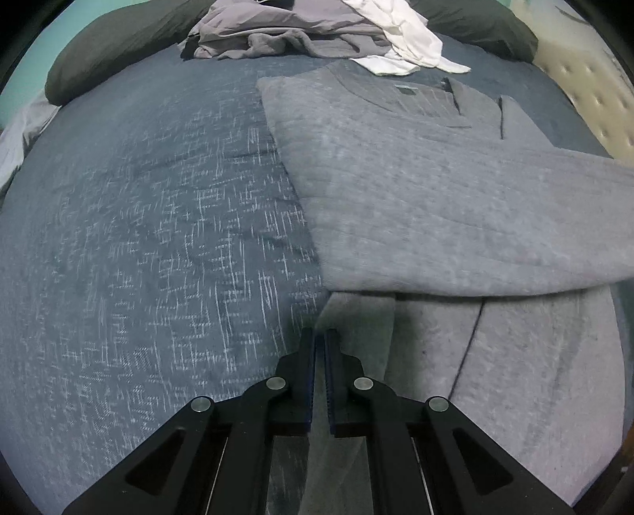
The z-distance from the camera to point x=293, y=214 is 17cm.
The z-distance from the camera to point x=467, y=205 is 16cm.
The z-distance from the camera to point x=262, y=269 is 15cm.
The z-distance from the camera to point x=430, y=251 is 14cm.
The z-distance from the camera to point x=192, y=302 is 14cm.
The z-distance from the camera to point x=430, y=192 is 16cm.
